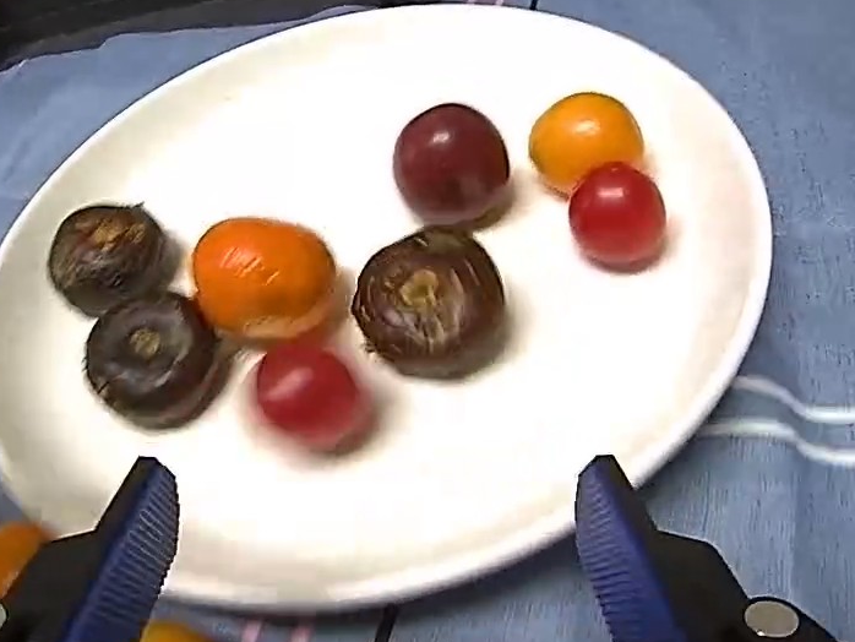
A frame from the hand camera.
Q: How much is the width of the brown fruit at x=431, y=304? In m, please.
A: It measures about 0.040 m.
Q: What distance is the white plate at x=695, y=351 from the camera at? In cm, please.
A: It's 17.7 cm away.
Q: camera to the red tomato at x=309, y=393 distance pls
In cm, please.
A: 18.0 cm or so.
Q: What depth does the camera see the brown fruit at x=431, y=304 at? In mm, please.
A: Roughly 200 mm from the viewpoint.
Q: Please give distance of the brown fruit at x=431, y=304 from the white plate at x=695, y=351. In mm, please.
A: approx 70 mm
